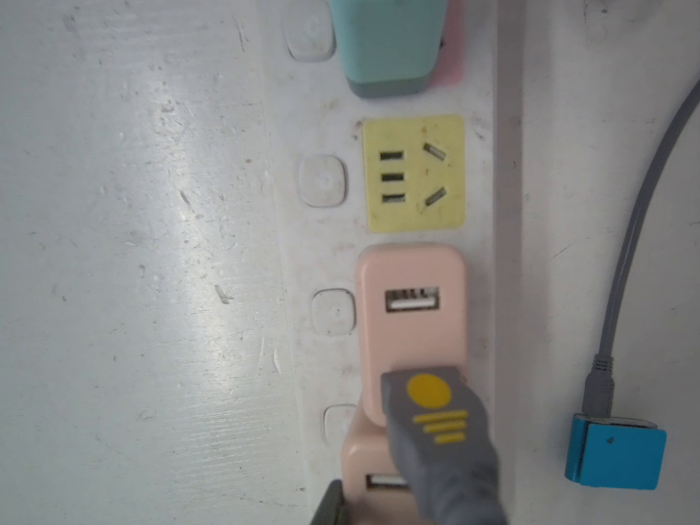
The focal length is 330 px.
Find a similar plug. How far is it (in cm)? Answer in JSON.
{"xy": [436, 409], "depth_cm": 6.6}
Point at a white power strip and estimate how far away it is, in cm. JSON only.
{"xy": [479, 178], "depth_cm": 9.5}
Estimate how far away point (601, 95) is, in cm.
14.4
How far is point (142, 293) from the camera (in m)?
0.151
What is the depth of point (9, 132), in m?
0.137
